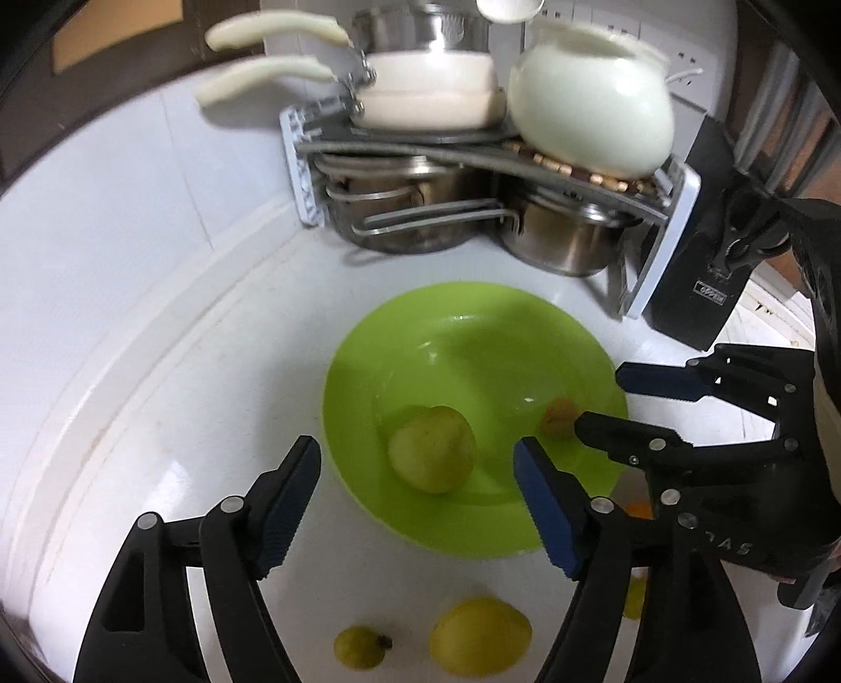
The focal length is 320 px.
<question>Okay, so there's the large green fruit at (433, 449). Is the green plate at (489, 352) closer to the camera than that, or farther?</question>
<answer>farther</answer>
<question>Is the large green fruit at (433, 449) over 3.3 centimetres wide? Reply YES or NO.</question>
<answer>YES</answer>
